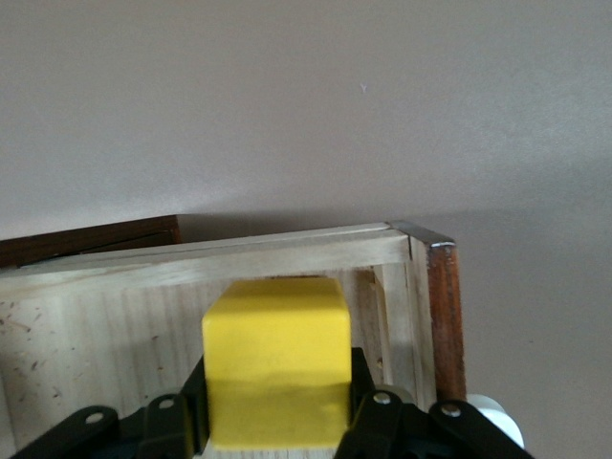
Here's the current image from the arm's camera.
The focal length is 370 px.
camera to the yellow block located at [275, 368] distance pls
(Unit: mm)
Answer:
130
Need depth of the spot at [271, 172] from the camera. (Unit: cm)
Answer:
29.8
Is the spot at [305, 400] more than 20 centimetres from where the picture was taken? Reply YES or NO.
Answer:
NO
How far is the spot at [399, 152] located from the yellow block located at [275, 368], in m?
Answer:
0.201
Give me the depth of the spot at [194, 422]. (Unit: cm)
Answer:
12.0
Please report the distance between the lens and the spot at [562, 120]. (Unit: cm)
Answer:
25.8
